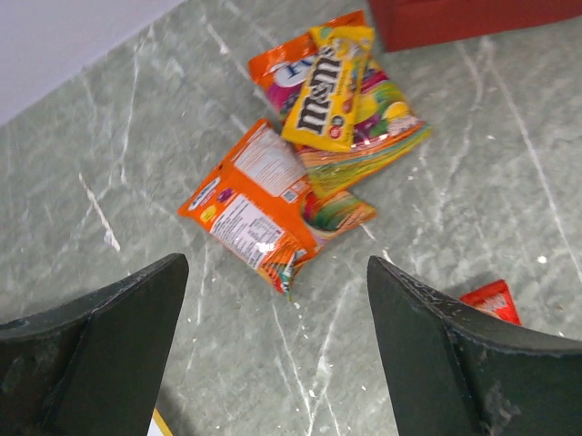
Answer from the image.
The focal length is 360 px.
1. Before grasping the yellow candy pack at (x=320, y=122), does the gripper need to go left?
no
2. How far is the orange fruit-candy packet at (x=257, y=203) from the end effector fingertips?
190 millimetres
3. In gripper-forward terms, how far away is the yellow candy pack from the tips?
202 millimetres
